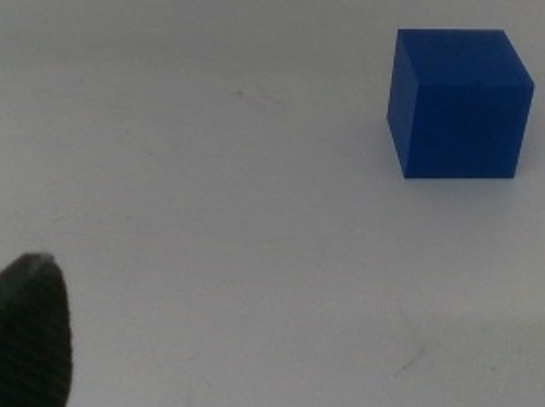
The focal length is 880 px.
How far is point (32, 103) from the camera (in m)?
0.43
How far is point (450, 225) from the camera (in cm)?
38.4
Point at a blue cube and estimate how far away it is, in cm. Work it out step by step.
Location: (462, 82)
Endpoints: (460, 30), (460, 177)
Size in pixels = 177 − 30 = 147 px
True size ≈ 6.9 cm
Distance = focal length × true size ÷ size in pixels = 880 × 6.9 ÷ 147 = 41.3 cm
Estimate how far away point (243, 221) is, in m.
0.37
